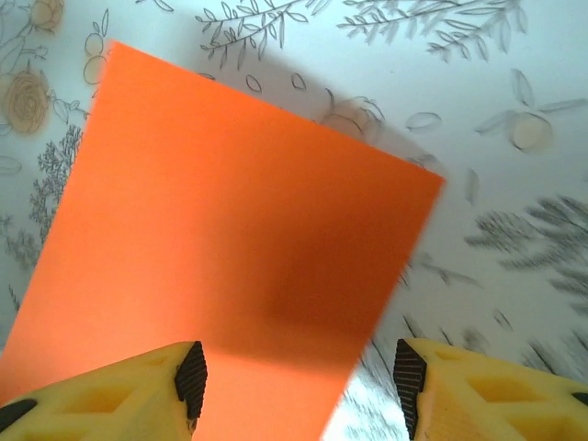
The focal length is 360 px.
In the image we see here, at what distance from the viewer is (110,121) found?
10.0cm

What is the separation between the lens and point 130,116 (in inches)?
3.91

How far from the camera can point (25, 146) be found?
0.16m

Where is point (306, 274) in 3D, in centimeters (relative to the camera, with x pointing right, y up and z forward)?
(0.3, -1.5, 10.3)

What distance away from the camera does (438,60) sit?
9.7 centimetres

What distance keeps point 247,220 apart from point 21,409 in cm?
6.3

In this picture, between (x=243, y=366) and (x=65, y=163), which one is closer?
(x=243, y=366)

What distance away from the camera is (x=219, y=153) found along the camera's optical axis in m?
0.10

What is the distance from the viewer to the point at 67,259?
10.5 cm

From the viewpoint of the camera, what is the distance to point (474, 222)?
3.75 inches

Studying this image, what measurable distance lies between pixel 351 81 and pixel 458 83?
0.03m

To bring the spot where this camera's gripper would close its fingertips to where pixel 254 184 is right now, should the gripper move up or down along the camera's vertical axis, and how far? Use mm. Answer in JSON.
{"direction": "up", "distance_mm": 46}

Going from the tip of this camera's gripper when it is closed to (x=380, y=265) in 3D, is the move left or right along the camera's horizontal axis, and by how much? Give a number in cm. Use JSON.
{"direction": "right", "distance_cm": 2.2}

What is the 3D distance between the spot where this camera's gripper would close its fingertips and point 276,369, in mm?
20

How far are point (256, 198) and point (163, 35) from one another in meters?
0.08

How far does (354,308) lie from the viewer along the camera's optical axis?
0.342ft

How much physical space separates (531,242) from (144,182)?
0.10 metres

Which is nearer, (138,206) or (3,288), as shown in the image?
(138,206)

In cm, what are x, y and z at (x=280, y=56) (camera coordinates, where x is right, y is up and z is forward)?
(-0.5, 5.2, 11.3)

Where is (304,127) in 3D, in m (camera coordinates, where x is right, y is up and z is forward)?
(0.002, 0.025, 0.098)

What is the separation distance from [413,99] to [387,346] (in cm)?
7.1

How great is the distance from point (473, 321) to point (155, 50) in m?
0.14

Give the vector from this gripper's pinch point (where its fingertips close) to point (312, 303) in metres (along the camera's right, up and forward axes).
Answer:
(0.003, 0.011, 0.011)

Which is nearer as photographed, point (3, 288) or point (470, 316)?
point (470, 316)

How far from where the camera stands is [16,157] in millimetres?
159
